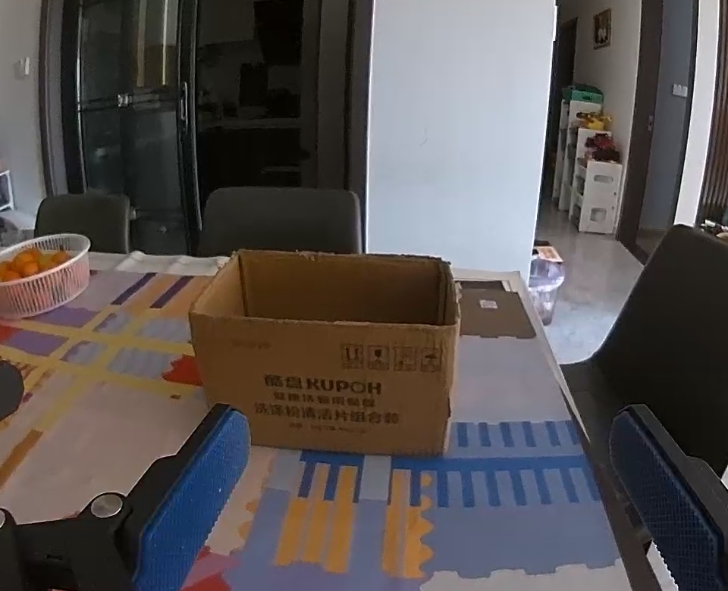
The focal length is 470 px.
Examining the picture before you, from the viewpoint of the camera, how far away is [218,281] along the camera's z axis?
0.454m

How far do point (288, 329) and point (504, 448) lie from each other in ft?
0.804

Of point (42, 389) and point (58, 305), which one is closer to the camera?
point (42, 389)

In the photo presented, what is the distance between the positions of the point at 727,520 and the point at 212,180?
3.365 meters

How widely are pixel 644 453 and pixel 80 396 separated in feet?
1.980

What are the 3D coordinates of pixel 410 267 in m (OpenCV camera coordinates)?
(0.050, -0.030, 0.500)

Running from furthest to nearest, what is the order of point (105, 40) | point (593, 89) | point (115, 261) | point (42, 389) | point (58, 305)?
point (593, 89)
point (105, 40)
point (115, 261)
point (58, 305)
point (42, 389)

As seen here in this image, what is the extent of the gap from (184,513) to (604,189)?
387.8 cm

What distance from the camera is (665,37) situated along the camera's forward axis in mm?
2579

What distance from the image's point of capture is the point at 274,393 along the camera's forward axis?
41.3cm

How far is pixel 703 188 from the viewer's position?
2.015m

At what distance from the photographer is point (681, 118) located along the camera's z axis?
106.26 inches

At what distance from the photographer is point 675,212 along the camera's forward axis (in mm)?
2344

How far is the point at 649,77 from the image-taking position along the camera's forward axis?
278.3 centimetres

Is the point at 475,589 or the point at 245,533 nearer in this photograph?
the point at 475,589

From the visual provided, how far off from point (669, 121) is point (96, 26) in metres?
3.724

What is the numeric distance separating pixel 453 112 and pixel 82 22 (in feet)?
5.706

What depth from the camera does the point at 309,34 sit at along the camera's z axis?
1.626m

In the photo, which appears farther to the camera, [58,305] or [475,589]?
[58,305]

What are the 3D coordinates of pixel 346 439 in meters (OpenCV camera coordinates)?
(-0.019, 0.137, 0.432)

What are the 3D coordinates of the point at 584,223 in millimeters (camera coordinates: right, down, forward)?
(1790, -581, 3490)

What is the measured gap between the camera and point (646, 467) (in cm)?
8.5

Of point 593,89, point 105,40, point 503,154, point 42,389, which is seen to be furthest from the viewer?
point 593,89
